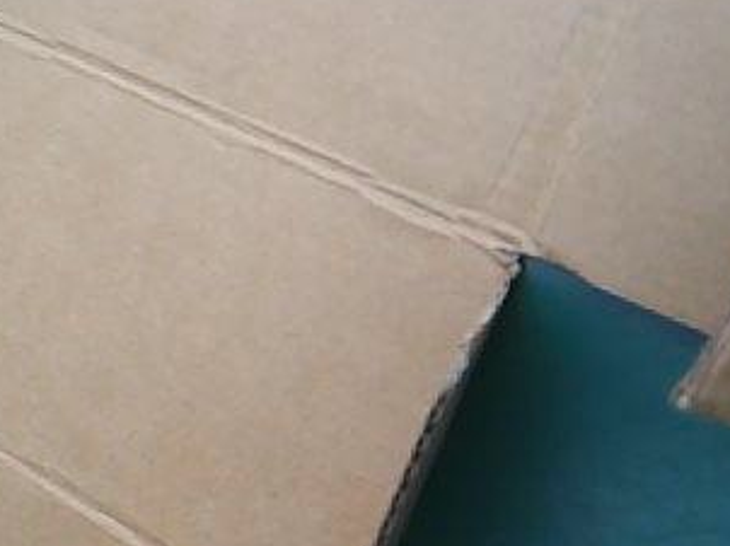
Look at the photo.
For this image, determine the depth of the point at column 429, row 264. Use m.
0.255 metres

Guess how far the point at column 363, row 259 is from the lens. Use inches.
10.2 inches

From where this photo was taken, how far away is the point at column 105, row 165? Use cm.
28.3 centimetres

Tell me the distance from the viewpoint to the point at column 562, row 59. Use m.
0.246 metres

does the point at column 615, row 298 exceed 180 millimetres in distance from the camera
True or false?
True

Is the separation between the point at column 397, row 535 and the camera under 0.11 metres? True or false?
False

